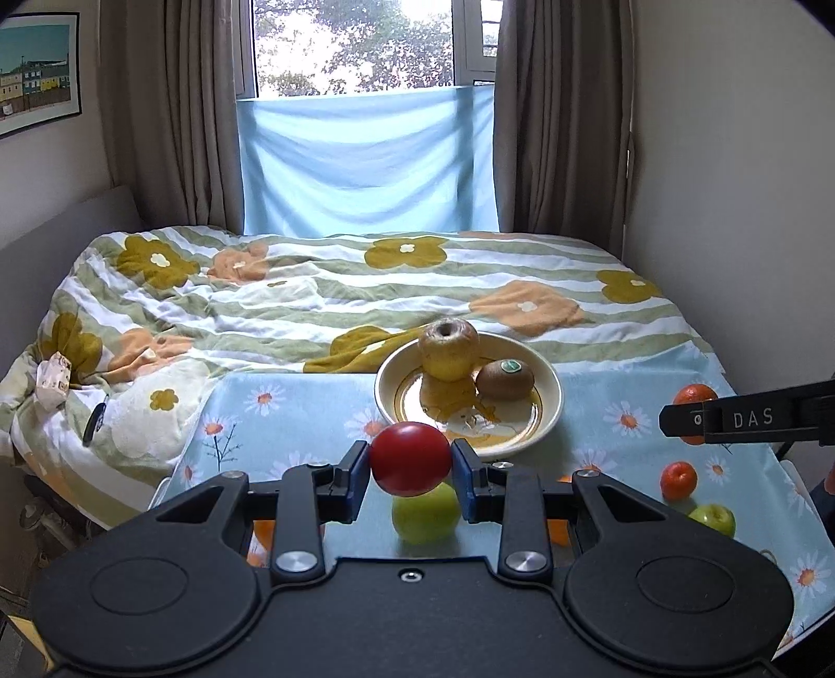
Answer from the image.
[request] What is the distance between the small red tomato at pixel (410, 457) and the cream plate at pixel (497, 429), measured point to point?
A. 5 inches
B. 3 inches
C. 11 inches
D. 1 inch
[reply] C
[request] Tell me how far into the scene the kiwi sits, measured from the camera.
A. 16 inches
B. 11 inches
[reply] A
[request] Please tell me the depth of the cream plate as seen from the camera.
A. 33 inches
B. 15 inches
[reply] B
